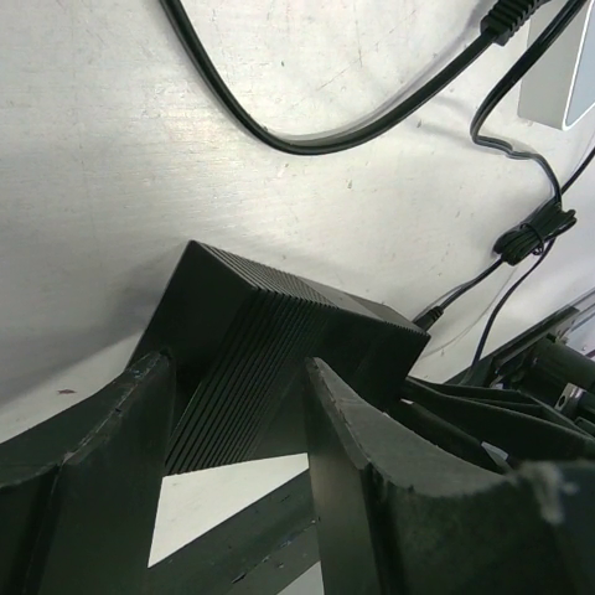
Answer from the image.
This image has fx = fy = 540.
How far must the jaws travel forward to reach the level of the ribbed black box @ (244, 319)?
0.01 meters.
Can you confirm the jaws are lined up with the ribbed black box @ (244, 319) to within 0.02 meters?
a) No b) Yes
b) Yes
